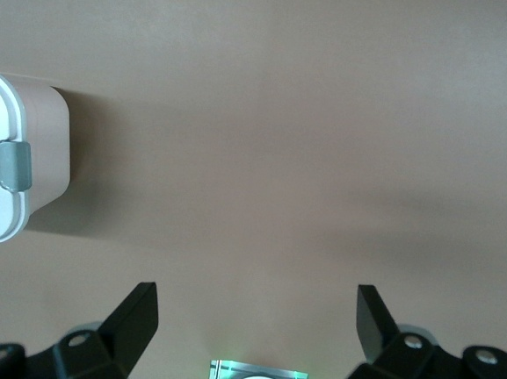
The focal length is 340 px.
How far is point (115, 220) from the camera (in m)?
0.606
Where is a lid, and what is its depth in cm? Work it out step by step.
Position in the image: (14, 148)
Edge pixels: (15, 89), (15, 234)
Apparent span = 234 - 89 = 145 px
Actual span ≈ 19.2 cm
Distance = focal length * actual span / apparent span = 340 * 19.2 / 145 = 45.0 cm
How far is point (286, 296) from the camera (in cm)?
63.4
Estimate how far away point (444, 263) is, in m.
0.610
